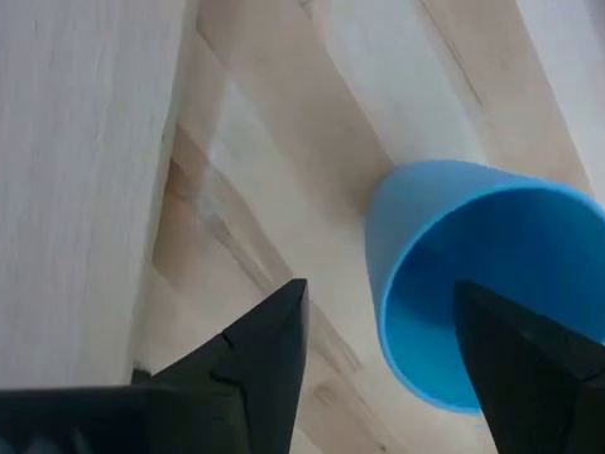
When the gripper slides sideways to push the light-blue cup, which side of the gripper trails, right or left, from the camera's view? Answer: left
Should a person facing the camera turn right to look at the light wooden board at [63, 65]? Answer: yes
